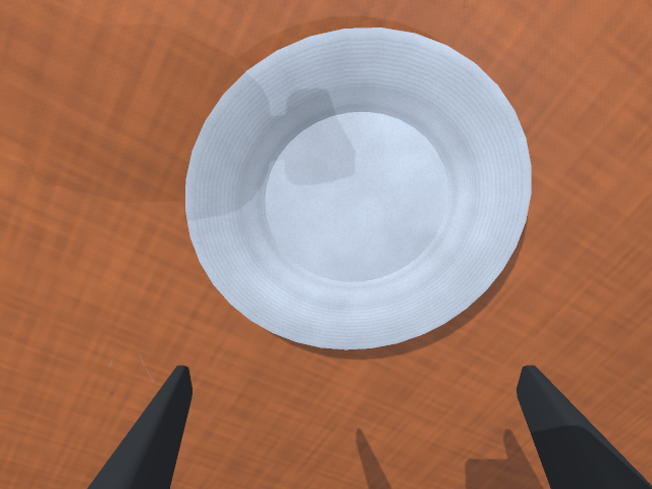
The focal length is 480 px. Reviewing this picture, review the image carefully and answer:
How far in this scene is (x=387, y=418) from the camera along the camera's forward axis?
11.53 inches

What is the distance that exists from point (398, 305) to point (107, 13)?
178 millimetres

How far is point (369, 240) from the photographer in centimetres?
23.0

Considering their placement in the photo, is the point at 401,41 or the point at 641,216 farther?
the point at 641,216

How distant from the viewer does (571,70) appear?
0.202m

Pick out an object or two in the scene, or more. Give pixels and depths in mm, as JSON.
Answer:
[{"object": "plate", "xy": [358, 188], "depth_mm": 217}]

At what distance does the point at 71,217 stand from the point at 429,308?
17.5 cm

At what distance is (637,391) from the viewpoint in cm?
29.5

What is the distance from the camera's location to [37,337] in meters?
0.250

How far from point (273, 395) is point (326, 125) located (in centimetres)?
16.0

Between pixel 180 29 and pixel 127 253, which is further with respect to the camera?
pixel 127 253

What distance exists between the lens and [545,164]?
22.1 cm

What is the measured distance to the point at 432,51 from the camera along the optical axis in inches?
7.10

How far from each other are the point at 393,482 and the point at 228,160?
24.5 centimetres

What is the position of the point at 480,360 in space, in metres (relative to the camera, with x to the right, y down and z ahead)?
(0.088, 0.066, 0.275)

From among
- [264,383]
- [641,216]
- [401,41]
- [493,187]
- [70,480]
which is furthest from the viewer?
[70,480]

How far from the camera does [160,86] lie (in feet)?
0.642

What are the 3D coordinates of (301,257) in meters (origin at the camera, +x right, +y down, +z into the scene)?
(-0.012, 0.006, 0.232)
